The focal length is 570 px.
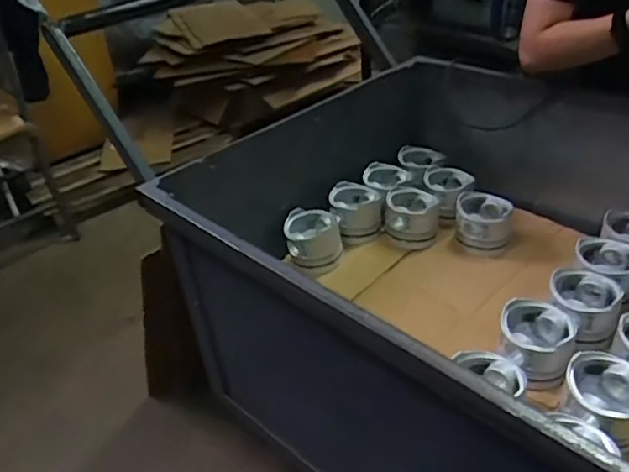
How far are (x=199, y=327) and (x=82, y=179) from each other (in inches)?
57.48

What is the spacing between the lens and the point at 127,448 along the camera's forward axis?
140.6 centimetres

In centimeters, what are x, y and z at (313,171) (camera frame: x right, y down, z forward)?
(-0.2, -15.0, 133.6)

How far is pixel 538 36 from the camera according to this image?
1.024 metres

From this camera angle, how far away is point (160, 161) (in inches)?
93.35

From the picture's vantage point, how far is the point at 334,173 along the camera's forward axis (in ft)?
4.446

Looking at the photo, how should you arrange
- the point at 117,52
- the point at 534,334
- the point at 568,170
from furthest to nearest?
1. the point at 117,52
2. the point at 568,170
3. the point at 534,334

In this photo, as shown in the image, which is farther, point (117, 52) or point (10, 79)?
point (117, 52)

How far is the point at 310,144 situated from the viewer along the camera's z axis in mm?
1295

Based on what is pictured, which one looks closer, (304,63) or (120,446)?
(120,446)

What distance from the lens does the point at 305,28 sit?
2350 millimetres

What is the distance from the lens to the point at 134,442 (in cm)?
141.1

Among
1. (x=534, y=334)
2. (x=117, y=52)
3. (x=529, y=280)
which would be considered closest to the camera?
(x=534, y=334)

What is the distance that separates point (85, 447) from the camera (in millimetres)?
1405

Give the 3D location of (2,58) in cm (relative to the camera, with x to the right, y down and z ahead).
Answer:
(-92.5, -52.6, 169.7)

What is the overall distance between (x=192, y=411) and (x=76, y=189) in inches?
45.73

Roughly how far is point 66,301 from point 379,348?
4.662ft

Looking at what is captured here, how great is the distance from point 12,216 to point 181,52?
96.5cm

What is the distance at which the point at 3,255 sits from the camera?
7.430ft

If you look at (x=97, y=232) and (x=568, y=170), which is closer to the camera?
(x=568, y=170)

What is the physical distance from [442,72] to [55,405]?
1.255m

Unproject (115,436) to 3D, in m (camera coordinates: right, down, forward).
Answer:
(-0.489, 0.492, 1.409)

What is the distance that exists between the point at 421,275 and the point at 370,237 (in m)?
0.145
